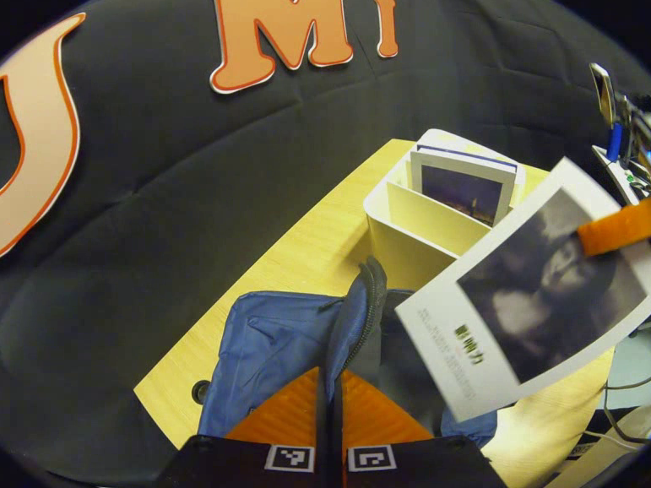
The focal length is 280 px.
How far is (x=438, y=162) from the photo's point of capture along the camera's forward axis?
1.238 feet

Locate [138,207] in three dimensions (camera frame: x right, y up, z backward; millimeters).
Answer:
(-257, 63, -307)

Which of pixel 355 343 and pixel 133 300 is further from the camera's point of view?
pixel 133 300

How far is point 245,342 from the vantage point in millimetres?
344

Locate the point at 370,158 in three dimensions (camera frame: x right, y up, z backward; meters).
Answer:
(0.146, 0.318, -0.833)

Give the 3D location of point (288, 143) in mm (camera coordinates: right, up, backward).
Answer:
(-71, 225, -491)

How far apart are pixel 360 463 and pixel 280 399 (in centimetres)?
5.5

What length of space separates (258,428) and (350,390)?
50 mm

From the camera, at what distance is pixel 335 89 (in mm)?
505

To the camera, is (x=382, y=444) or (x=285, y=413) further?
(x=285, y=413)

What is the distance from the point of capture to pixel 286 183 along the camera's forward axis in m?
0.551

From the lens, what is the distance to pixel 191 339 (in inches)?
18.21

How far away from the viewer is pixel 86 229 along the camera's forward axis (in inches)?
9.82

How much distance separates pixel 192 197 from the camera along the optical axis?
0.380 m

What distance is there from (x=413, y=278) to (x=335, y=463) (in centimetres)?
40.4

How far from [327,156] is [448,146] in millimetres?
286

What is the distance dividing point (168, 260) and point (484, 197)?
514 millimetres

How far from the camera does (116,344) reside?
0.332m

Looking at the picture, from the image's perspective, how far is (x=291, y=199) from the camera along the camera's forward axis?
0.595 m

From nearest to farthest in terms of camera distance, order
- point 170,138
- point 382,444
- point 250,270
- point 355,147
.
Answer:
point 382,444, point 170,138, point 250,270, point 355,147

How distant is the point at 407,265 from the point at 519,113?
114.9 centimetres

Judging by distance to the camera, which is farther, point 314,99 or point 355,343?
point 314,99

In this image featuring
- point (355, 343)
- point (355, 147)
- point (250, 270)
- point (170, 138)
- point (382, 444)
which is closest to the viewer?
point (382, 444)
